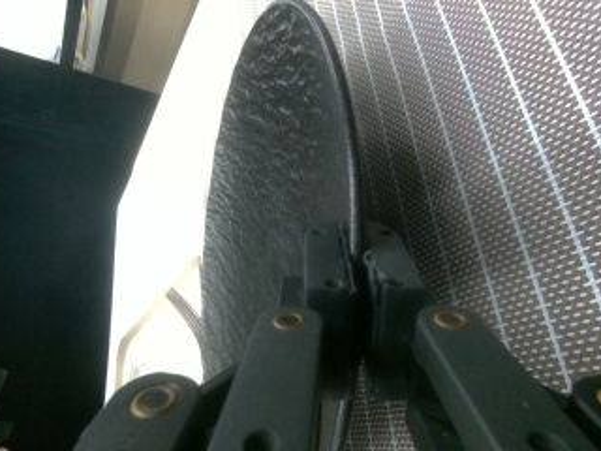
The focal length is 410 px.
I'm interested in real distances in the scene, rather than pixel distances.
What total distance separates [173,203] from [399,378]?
405 mm

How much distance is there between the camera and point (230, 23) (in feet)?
1.18

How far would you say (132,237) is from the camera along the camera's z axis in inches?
24.82

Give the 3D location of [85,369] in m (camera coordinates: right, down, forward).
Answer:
(-0.767, 0.513, 1.464)

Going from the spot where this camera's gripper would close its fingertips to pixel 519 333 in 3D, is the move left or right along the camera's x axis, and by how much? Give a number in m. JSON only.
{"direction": "right", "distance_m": 0.046}

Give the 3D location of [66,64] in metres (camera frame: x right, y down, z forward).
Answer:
(-0.781, -0.537, 1.374)

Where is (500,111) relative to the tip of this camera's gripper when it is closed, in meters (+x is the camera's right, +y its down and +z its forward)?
(0.047, -0.042, 0.005)

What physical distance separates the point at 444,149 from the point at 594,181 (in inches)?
1.90

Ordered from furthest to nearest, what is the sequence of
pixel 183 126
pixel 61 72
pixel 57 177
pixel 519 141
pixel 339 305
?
pixel 57 177 > pixel 61 72 > pixel 183 126 > pixel 519 141 > pixel 339 305

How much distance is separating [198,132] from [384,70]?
0.895ft

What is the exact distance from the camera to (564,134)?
0.331 feet

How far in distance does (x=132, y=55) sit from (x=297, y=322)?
6.511 feet

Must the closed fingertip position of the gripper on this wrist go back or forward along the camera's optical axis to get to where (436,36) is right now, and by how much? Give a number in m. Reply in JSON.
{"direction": "forward", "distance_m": 0.031}

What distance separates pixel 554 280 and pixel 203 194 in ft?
1.01

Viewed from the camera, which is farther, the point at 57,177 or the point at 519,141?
the point at 57,177

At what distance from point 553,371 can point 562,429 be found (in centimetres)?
5.8

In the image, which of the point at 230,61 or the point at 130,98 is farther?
the point at 130,98

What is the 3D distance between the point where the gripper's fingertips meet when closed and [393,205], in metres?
0.05

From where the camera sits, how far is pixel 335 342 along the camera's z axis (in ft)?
0.27

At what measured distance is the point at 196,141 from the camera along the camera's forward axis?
0.40m

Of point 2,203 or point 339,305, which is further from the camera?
point 2,203

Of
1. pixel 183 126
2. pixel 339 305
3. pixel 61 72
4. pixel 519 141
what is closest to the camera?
pixel 339 305

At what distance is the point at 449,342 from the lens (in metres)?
0.06

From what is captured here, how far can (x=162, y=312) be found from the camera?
42.1cm

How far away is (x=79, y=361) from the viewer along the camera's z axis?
4.803 ft

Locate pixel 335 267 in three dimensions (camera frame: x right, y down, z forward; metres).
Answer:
(0.008, 0.009, 0.089)

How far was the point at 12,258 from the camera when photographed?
1.45 m
